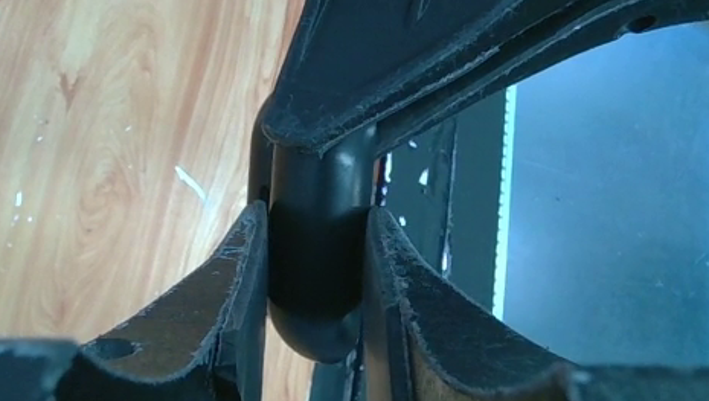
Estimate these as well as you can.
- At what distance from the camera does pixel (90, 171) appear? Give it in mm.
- 403mm
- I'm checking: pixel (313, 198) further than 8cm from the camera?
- yes
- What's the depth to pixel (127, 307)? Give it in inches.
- 15.9in
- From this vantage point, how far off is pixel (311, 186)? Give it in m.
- 0.138m
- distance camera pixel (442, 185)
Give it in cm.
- 54.9cm
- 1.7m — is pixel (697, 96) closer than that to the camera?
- yes
